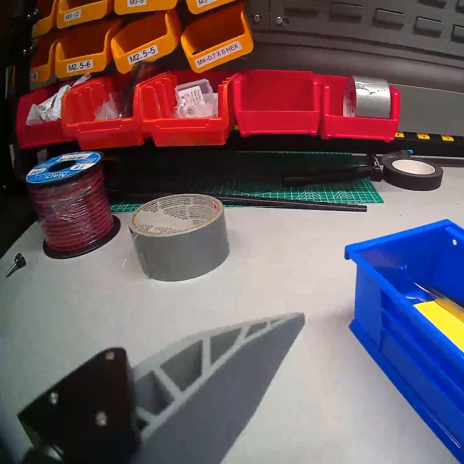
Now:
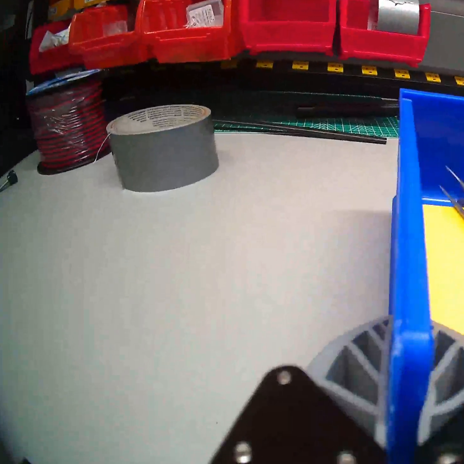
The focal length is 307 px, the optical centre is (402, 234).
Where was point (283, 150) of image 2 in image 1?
[281, 227]
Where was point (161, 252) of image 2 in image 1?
hidden
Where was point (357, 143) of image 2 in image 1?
[340, 213]
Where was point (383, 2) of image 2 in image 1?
[359, 92]
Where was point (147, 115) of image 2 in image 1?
[158, 205]
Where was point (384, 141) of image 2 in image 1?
[363, 208]
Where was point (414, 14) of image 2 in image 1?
[386, 100]
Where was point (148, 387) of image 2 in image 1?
[244, 455]
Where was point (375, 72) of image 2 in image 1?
hidden
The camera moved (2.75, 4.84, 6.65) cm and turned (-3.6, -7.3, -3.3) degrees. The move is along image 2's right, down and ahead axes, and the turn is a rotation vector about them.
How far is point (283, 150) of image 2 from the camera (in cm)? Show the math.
Same point in image 1: (281, 227)
Lens distortion: small
Corrected for the turn = (281, 227) rotated by (3.6, 7.3, 3.3) degrees = (325, 203)
Parallax in y = 203 − 150 = 53 px
Pixels from centre = 203 − 234 = -31 px
Depth = (focal length × move down − pixels from centre × move ahead) / parallax = (307 × 4.84 − (-31) × 6.65) / 53 = (1485.88 − (-206.15)) / 53 = 1692.03 / 53 = 31.9 cm
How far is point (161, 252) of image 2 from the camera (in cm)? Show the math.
Same point in image 1: hidden, so can't triangulate
Depth by eye ≈ 16.9 cm
